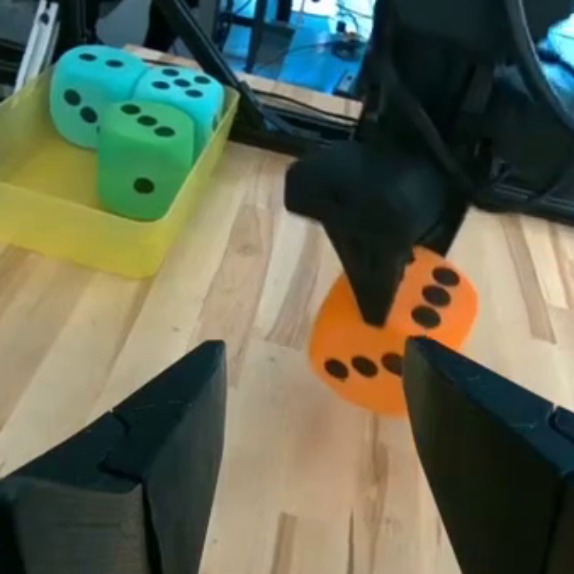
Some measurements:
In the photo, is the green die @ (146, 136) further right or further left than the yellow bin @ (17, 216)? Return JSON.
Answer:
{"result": "right"}
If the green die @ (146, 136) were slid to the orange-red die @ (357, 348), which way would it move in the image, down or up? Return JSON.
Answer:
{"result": "down"}
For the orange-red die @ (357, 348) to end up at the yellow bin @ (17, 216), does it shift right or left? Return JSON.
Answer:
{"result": "left"}
